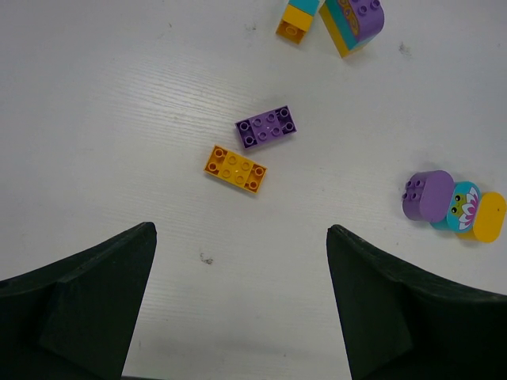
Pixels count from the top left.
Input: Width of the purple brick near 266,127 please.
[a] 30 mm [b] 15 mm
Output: [a] 30 mm
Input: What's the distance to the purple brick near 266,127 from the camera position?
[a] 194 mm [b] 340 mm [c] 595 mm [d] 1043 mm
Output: [b] 340 mm
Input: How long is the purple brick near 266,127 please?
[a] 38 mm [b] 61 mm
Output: [b] 61 mm
